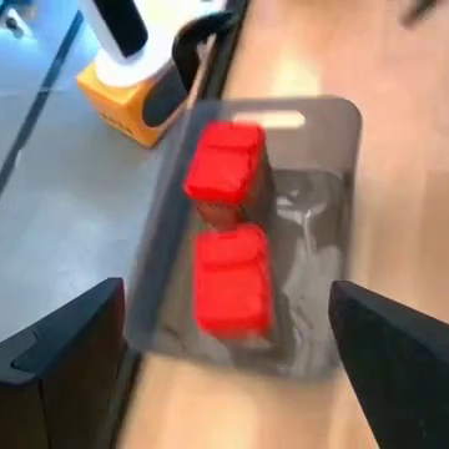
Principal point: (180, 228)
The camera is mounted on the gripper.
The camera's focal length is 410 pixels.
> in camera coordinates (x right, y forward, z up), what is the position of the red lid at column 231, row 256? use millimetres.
[31, 251, -17]
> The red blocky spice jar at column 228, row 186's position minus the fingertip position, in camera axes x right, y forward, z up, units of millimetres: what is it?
[22, 163, 48]
